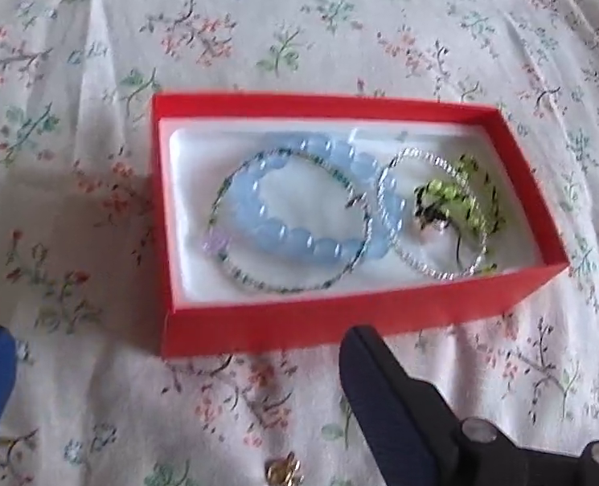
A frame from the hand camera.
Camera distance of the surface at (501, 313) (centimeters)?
About 24.8 cm.

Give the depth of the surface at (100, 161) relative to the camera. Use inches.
About 8.6 in.

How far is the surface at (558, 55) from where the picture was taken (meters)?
About 0.374 m.

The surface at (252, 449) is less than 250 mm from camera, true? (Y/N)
Y.

